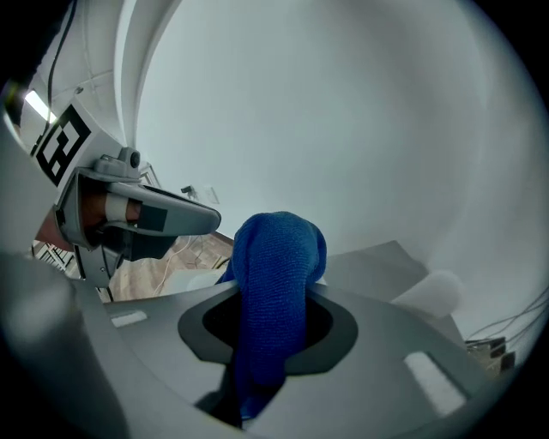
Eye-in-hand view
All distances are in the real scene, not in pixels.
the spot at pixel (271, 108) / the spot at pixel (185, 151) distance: 0.527 m
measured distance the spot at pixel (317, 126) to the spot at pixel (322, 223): 0.225 m
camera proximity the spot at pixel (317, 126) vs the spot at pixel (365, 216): The spot at pixel (317, 126)
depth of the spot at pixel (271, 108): 0.231 m
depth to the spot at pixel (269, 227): 0.096 m
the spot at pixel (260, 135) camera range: 0.284 m
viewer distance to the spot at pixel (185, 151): 0.526 m
